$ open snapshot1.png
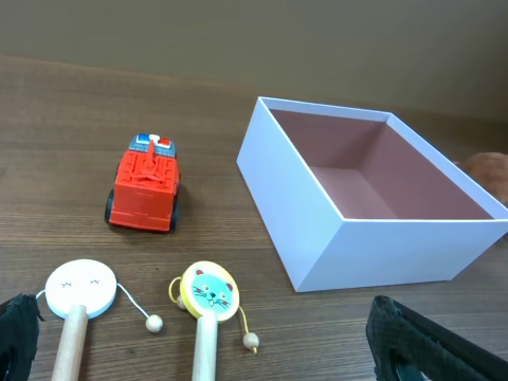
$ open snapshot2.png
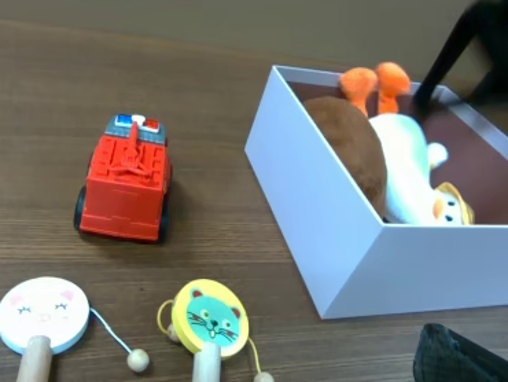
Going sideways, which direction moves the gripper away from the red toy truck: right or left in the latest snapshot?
right
